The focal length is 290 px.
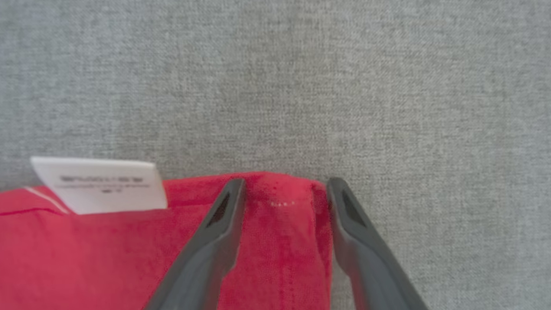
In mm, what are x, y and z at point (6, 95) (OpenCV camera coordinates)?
(-94, -21, 103)

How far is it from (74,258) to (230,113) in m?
0.07

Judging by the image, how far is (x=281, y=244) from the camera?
101 mm

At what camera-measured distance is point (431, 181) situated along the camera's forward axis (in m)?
0.10

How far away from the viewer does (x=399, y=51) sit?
100mm

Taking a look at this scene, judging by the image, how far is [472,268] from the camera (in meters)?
0.10

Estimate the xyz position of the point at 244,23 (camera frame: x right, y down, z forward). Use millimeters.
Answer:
(-11, -46, 101)

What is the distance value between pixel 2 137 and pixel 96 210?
45 mm

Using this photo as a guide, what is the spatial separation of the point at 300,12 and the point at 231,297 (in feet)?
0.34

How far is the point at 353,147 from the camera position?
3.97 inches

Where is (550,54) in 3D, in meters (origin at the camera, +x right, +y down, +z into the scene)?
(0.105, -0.038, 0.100)

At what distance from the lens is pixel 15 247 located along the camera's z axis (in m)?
0.10

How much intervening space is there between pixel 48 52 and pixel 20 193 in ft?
0.16

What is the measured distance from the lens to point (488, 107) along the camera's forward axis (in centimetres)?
10.0

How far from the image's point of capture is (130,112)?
102 millimetres

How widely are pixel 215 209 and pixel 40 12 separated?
94 millimetres

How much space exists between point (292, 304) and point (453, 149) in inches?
3.15

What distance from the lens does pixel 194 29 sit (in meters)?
0.10
